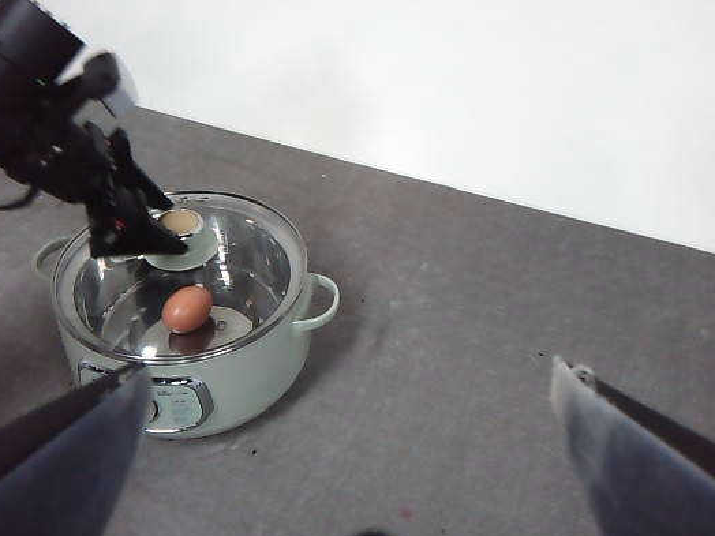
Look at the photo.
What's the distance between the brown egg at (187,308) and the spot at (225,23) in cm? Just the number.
49.6
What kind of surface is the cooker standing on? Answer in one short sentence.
It is standing on a flat grey surface.
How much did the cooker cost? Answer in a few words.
Can't tell from the photo.
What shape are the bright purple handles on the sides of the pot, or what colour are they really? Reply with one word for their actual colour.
Green
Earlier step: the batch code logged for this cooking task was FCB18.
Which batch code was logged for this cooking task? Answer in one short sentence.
The logged batch code was FCB18.
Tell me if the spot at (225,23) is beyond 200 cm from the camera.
no
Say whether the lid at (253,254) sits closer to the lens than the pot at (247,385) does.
no
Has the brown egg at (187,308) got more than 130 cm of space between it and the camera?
no
